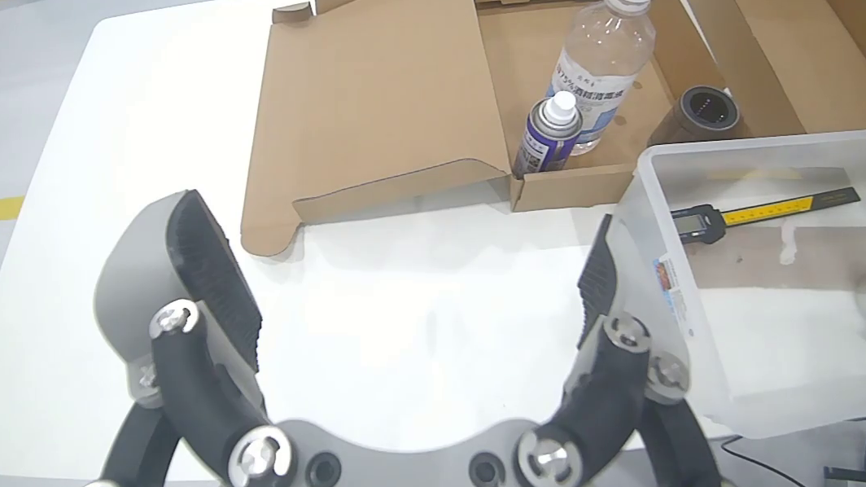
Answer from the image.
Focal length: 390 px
**Question:** Is the breadth of the small spray can smaller than 0.072m? True or false?
**Answer:** True.

